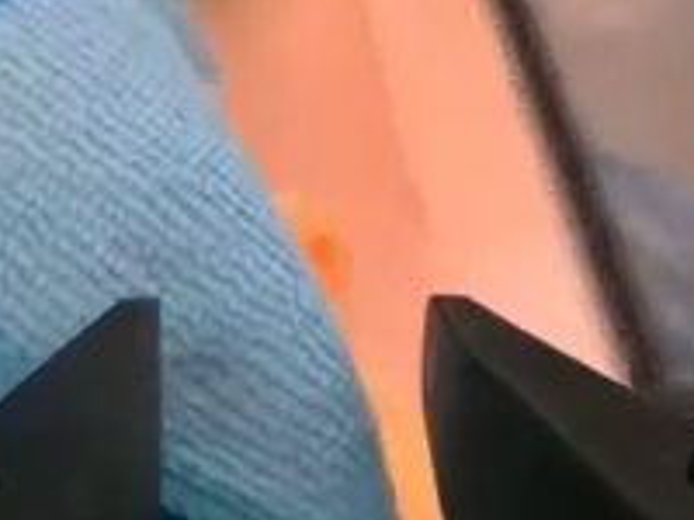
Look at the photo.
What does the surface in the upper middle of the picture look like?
It is a smooth, plain orange-pink surface with a dark edge along its right side.
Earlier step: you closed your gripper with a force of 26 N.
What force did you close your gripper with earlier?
26 N
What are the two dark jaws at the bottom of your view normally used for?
Gripping objects
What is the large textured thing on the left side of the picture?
A light blue ribbed cloth
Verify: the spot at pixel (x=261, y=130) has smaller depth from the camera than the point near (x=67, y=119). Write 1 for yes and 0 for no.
0
